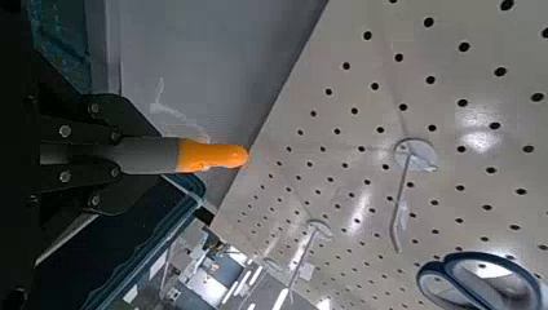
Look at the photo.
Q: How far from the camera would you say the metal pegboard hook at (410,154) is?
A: Depth: 246 millimetres.
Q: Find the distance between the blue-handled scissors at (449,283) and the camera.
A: Around 208 millimetres.
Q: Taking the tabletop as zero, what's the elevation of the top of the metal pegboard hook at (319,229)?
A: Its top is 40 millimetres up.
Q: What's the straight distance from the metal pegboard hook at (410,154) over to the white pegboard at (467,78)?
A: Around 75 millimetres, point to point.
